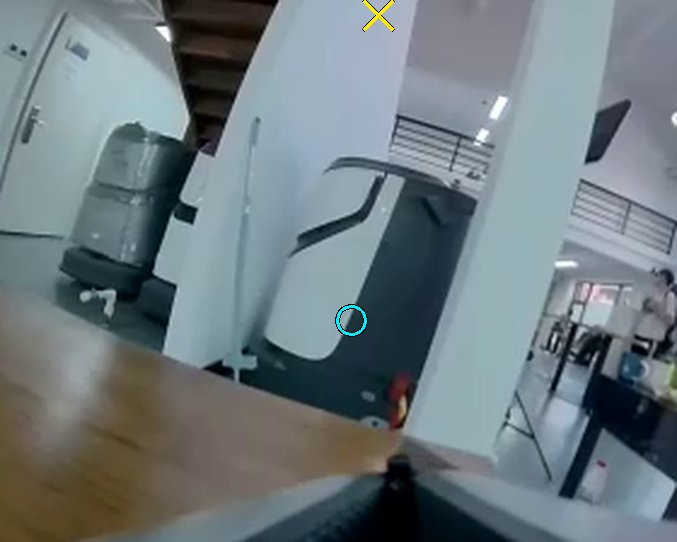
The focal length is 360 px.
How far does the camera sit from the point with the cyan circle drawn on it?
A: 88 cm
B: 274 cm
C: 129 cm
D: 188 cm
C
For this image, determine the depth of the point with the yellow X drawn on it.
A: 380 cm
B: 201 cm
B
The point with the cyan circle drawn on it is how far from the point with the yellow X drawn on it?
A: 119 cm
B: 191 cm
B
